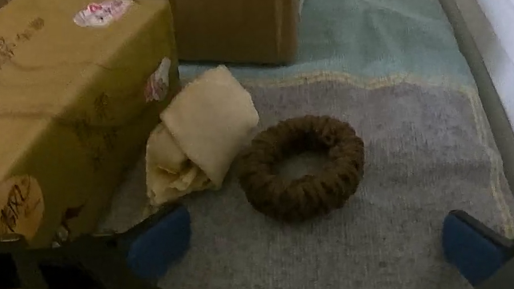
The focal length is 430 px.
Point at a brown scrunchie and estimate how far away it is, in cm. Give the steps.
Position in the image: (301, 199)
Endpoints: (241, 184), (364, 151)
Size in the image = sqrt((364 - 241)**2 + (184 - 151)**2) = 127 px
Actual size ~ 4.6 cm
Distance = focal length * actual size / size in the image = 430 * 4.6 / 127 = 15.6 cm
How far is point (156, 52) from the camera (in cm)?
17.2
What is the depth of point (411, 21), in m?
0.273
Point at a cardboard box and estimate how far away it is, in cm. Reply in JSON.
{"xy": [22, 131], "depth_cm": 10.8}
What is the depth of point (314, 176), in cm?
14.7
